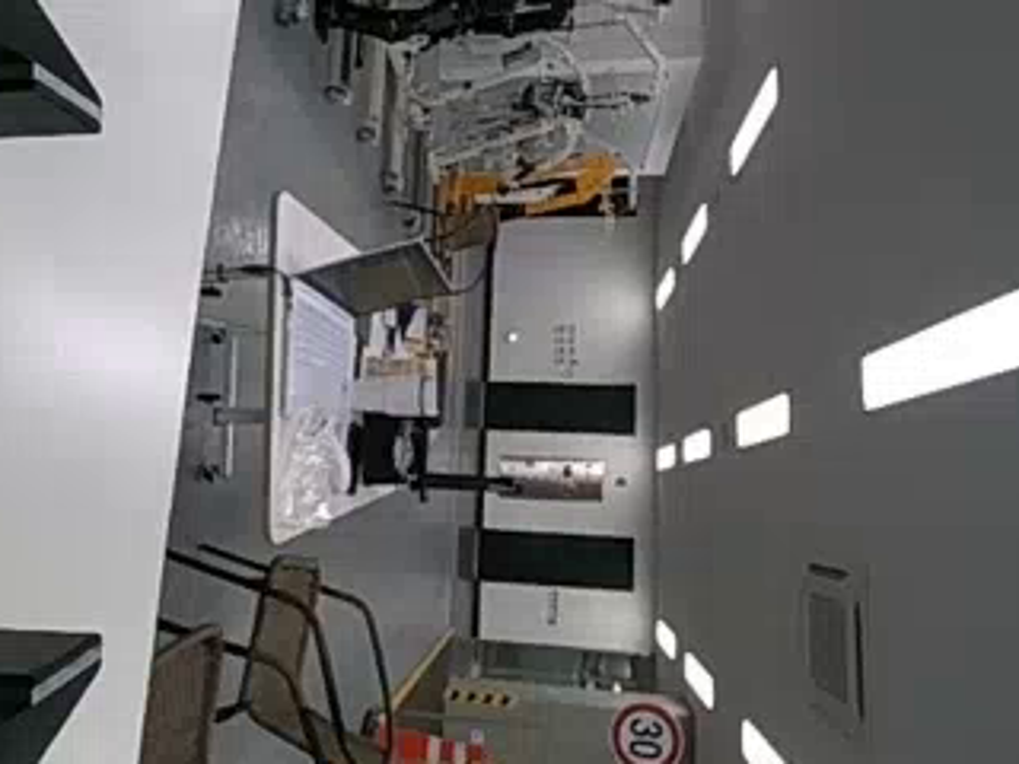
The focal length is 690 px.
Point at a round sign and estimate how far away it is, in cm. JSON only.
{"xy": [644, 727], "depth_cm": 432.1}
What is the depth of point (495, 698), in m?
7.539
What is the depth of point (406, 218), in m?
5.192
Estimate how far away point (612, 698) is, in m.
7.504
